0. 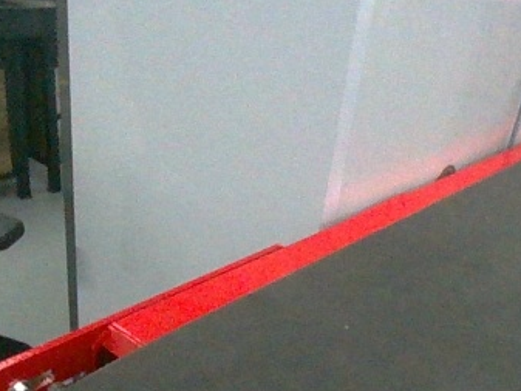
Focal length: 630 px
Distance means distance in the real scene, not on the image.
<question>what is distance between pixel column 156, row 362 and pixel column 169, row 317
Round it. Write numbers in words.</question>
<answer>three inches</answer>
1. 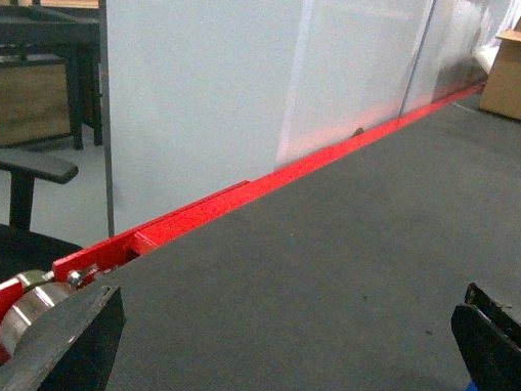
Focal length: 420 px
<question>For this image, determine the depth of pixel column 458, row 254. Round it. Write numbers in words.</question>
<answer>twenty-one inches</answer>
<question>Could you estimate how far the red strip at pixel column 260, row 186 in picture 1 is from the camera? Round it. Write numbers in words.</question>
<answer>twenty-five inches</answer>
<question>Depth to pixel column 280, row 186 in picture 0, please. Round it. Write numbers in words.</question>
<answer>thirty-one inches</answer>
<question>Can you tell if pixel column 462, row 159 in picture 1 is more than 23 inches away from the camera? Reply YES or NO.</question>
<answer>YES</answer>
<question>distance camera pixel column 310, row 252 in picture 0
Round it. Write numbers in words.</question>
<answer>twenty-six inches</answer>
